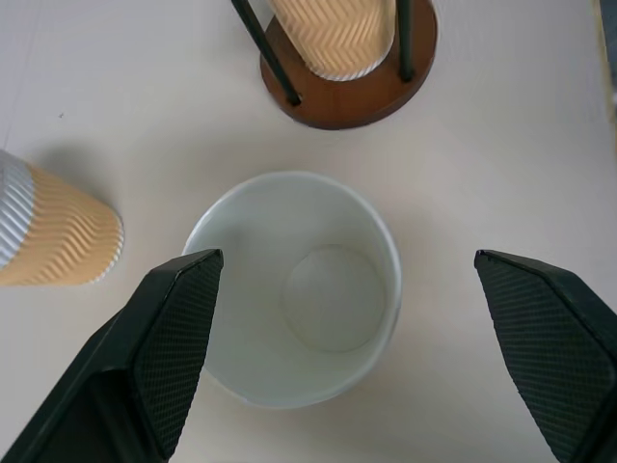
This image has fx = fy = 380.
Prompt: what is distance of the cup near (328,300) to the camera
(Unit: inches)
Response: Close to 8.0 inches.

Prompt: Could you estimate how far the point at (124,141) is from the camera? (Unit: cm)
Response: I'd say 26.3 centimeters.

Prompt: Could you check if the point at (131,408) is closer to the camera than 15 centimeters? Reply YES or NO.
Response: YES

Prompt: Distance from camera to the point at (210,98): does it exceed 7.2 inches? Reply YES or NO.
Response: YES

